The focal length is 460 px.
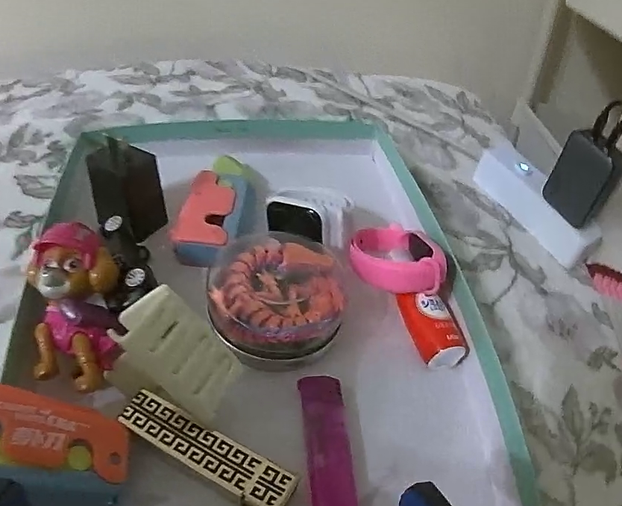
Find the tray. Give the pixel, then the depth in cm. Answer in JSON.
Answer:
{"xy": [511, 414], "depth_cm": 19.1}

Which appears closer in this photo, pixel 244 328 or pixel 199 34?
pixel 244 328

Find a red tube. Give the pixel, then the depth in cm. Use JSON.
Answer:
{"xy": [437, 328], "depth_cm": 22.8}

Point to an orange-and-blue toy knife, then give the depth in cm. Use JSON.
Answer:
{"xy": [45, 451], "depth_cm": 13.5}

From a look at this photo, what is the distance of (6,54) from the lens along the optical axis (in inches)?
17.79

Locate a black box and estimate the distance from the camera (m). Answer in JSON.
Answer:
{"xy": [127, 183], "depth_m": 0.241}

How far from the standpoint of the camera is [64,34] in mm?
456

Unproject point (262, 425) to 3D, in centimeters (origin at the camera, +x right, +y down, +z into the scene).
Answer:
(-2.1, 7.7, 19.6)

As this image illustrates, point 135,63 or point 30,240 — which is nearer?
point 30,240

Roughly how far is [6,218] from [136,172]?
12.3cm

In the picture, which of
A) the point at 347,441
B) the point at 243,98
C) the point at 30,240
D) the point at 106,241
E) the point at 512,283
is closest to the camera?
the point at 347,441

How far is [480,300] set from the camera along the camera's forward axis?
0.279 m

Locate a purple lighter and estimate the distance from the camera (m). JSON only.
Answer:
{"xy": [329, 466], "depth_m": 0.178}

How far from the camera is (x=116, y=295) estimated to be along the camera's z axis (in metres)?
0.197

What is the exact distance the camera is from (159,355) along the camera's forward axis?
16.4cm

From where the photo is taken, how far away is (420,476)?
0.189 m

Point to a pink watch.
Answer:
(396, 257)

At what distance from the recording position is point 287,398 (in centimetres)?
20.7

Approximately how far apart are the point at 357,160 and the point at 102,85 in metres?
0.283

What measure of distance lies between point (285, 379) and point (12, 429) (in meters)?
0.127

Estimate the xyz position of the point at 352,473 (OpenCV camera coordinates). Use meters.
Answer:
(0.020, 0.090, 0.177)

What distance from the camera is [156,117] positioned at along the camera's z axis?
15.25 inches

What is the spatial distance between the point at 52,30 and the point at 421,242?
490mm
